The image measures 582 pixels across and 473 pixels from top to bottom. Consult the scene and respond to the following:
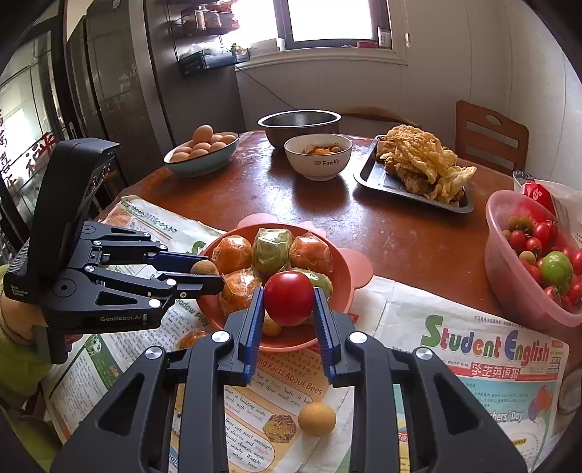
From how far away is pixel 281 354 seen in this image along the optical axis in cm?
16.7

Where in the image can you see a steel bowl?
(298, 122)

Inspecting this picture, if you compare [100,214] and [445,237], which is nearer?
[445,237]

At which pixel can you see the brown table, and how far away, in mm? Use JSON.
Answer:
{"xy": [400, 233], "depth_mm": 256}

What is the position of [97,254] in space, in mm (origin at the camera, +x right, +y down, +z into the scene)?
(-152, 11, 129)

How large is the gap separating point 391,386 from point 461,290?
201 mm

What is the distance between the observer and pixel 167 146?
753 millimetres

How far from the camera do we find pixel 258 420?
12.6cm

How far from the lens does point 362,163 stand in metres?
0.36

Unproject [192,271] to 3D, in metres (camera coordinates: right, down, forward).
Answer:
(-0.083, 0.027, 0.180)

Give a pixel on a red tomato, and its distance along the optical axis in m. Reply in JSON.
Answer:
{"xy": [288, 298], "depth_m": 0.110}

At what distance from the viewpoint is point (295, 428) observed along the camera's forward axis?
0.12m

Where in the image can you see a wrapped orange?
(190, 338)

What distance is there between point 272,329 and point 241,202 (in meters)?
0.23

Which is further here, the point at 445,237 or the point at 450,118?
the point at 450,118

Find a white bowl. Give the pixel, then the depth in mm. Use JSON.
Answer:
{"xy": [317, 163], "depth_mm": 318}

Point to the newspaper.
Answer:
(473, 349)

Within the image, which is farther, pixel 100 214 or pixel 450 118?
pixel 450 118

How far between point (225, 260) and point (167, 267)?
2.18 inches

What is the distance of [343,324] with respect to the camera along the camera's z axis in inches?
3.59

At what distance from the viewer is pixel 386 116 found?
35.04 inches

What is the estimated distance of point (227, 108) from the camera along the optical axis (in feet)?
3.30

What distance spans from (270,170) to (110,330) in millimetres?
378
